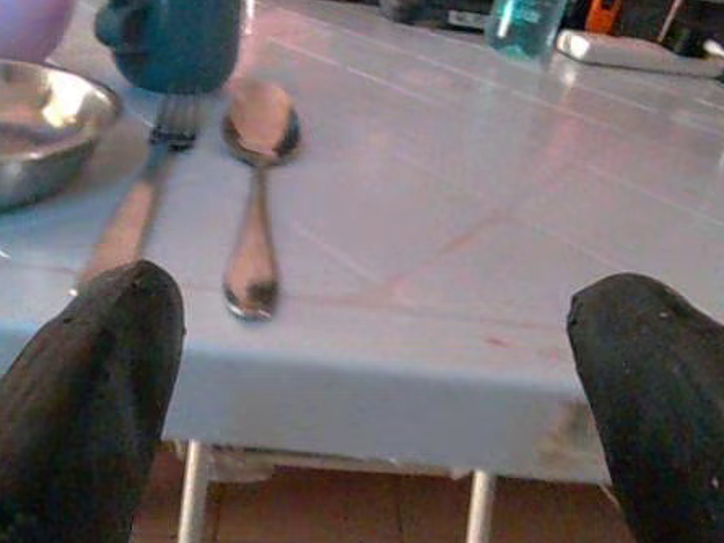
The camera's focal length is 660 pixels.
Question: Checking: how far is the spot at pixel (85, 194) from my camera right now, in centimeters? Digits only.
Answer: 24.9

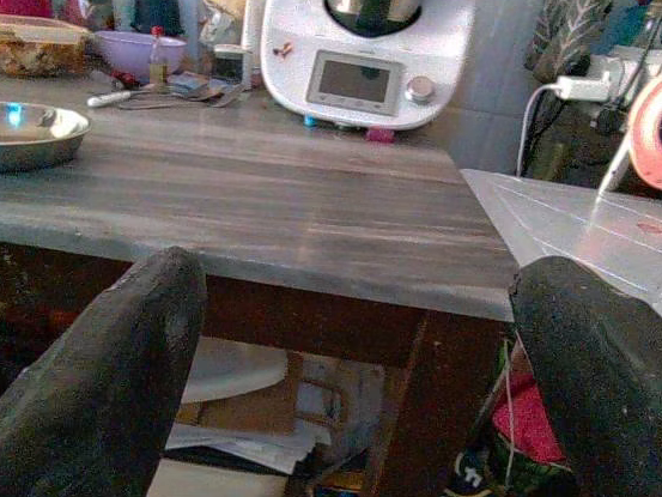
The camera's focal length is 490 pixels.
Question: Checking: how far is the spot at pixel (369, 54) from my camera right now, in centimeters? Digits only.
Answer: 66.2

